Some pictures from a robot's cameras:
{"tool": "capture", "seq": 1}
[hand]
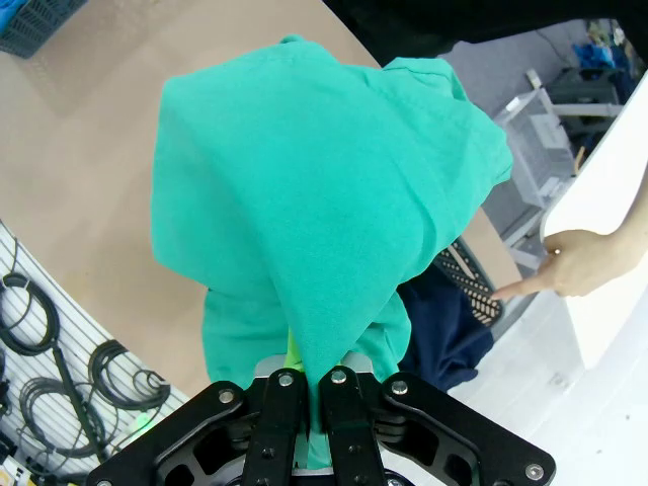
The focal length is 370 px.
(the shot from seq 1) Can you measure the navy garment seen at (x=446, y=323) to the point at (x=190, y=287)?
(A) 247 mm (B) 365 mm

(B)

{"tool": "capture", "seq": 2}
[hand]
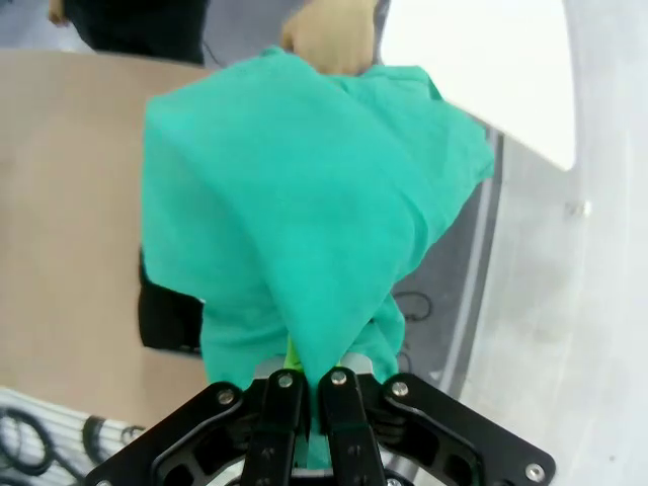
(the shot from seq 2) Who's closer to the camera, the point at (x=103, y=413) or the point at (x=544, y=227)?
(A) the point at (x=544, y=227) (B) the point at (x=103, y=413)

(B)

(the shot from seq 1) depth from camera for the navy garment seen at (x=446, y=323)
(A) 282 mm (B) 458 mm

(B)

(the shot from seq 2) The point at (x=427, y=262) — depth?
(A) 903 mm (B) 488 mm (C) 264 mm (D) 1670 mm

(D)

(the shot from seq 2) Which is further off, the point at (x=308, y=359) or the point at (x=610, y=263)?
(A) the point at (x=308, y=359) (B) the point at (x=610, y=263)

(B)

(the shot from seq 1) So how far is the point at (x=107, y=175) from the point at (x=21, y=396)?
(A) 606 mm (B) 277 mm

(A)

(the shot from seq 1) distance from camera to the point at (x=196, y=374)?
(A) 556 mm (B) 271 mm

(A)

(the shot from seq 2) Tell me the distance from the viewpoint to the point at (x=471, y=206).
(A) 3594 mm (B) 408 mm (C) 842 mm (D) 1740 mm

(D)

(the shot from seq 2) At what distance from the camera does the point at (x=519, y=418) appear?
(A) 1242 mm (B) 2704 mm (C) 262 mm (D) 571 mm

(A)

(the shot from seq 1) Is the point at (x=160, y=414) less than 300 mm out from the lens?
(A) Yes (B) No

(B)

